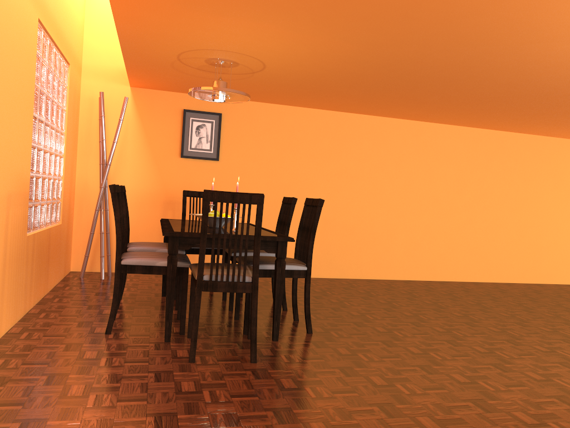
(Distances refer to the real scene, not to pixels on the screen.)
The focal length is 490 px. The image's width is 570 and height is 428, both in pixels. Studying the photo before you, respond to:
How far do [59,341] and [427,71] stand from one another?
2.78 meters

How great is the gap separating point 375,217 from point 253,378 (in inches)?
131

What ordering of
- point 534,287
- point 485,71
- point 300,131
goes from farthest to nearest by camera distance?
point 534,287, point 300,131, point 485,71

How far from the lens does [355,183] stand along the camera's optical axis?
16.9 feet

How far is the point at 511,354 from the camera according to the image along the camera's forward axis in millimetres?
2768

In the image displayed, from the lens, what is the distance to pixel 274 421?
5.69ft

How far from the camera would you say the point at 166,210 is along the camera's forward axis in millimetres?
4665

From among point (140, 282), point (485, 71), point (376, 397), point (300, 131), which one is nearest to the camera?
point (376, 397)

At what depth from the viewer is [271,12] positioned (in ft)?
8.16

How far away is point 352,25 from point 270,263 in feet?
4.48

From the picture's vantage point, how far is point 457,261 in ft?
18.0

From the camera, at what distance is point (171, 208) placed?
467 centimetres

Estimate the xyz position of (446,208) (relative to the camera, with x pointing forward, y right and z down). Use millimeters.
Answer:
(5423, 1777, -58)

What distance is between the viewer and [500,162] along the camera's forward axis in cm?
557

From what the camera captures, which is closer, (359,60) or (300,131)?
(359,60)

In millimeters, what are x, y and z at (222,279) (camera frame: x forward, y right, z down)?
(2325, -292, 308)

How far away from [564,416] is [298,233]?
1.72m

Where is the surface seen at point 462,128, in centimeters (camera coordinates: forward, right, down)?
(543, 196, -94)

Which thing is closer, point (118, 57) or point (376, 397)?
point (376, 397)

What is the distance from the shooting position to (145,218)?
462 cm

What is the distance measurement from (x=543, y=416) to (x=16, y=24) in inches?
115

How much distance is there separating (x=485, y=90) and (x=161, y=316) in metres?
2.88
